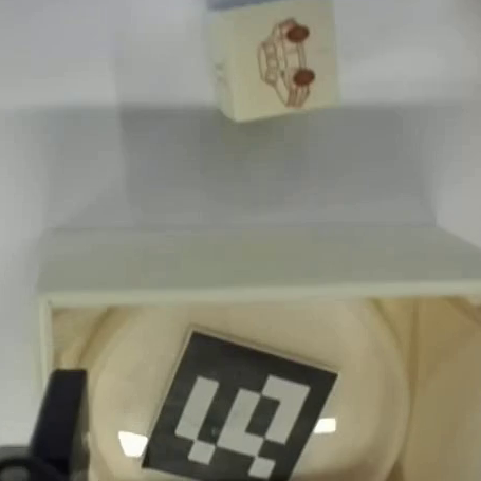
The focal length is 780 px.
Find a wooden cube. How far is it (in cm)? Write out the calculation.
Location: (273, 39)
Endpoints: (266, 3), (284, 113)
Span in the image = sqrt((284 - 266)**2 + (113 - 3)**2) = 111 px
Real span ~ 3.0 cm
Distance = focal length * real span / span in the image = 780 * 3.0 / 111 = 21.1 cm
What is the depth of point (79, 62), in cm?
22.9
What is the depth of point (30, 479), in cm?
11.5
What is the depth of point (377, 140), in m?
0.245
